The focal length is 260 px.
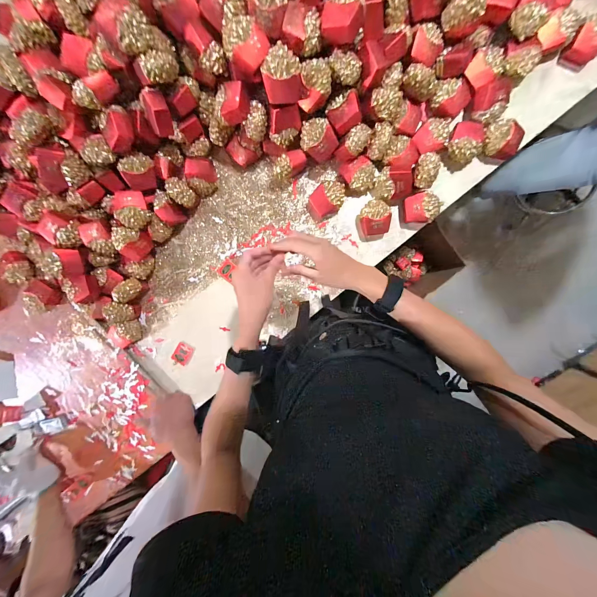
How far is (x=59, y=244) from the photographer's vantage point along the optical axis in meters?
0.592

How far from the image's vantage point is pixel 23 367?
74.9 cm

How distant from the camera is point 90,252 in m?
0.630

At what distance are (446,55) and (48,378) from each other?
130.4cm

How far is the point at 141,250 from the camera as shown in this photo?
0.630 meters

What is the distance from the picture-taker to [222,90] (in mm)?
518

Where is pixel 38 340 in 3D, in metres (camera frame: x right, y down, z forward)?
(-0.755, 0.122, 0.740)

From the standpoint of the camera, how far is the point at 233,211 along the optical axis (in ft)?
2.145

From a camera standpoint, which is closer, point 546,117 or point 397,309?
point 397,309

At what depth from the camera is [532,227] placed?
3.601ft

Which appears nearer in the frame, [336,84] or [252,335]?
[252,335]

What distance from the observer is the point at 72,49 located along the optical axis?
485 mm

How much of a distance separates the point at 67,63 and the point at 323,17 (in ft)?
1.625

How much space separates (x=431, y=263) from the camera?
1124mm

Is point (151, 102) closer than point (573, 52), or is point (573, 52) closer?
point (151, 102)

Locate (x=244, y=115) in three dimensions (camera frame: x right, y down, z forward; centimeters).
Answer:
(-11.1, -37.6, 52.4)

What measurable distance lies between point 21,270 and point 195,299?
45.3 cm

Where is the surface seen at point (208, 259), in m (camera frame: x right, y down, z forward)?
(-0.239, -0.104, 0.677)

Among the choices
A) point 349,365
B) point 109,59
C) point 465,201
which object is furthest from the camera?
point 465,201

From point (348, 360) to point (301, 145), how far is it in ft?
1.586

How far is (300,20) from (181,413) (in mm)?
845

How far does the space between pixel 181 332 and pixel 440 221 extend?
1.328 meters

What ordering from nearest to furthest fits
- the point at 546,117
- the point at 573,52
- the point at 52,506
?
the point at 573,52 → the point at 546,117 → the point at 52,506
